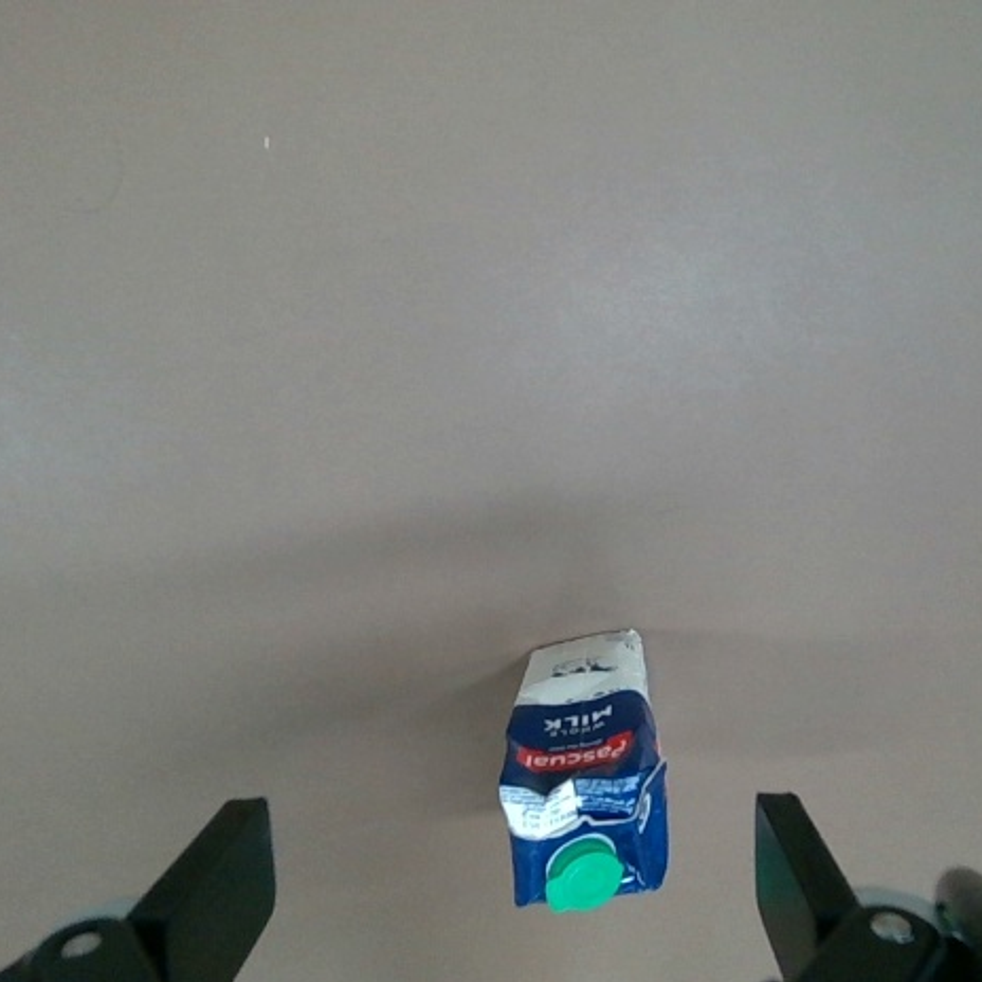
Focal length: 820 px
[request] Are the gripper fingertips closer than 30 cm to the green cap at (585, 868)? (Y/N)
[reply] Y
